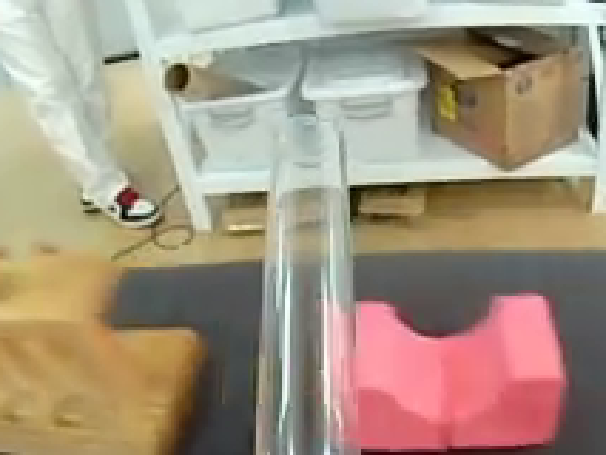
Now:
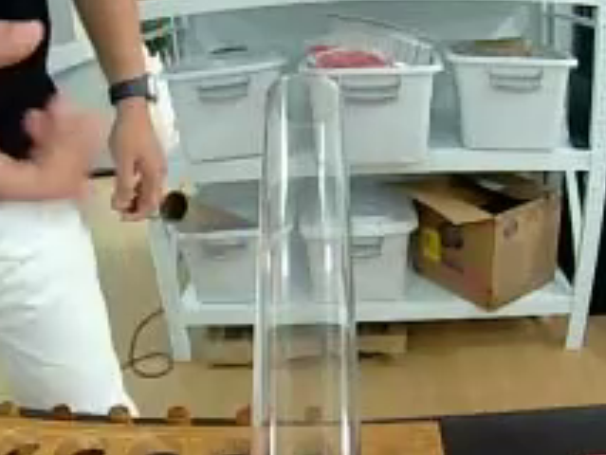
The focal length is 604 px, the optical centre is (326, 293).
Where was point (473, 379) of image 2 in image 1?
[497, 244]
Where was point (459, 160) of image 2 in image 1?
[463, 15]
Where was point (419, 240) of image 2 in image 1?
[433, 98]
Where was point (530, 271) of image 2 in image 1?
[550, 129]
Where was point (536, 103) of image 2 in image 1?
out of view
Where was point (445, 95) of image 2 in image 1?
out of view
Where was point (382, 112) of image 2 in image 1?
out of view
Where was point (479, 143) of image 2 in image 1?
out of view
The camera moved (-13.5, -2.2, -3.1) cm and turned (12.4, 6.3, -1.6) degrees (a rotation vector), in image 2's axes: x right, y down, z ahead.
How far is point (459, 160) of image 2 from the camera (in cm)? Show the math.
Match in image 1: (463, 15)
Lens distortion: too large to triangulate
Depth by eye ≈ 136.2 cm
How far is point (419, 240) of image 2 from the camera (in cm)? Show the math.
Match in image 1: (433, 98)
Lens distortion: too large to triangulate
Depth by eye ≈ 164.3 cm
